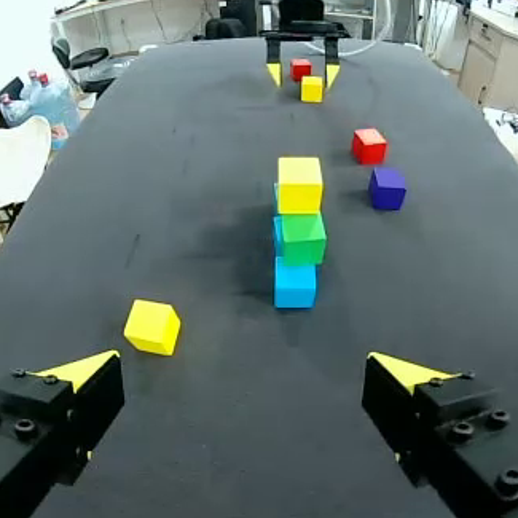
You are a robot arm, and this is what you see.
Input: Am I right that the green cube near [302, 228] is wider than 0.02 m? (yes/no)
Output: yes
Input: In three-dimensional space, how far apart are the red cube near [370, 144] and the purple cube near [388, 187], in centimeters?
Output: approx 7.5 cm
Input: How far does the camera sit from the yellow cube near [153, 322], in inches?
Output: Close to 9.1 in.
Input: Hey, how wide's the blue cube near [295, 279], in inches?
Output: The blue cube near [295, 279]: about 1.2 in.
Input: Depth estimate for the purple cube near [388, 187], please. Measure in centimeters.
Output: 30.3 cm, roughly.
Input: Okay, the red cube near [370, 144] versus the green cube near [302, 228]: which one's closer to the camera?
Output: Should be the green cube.
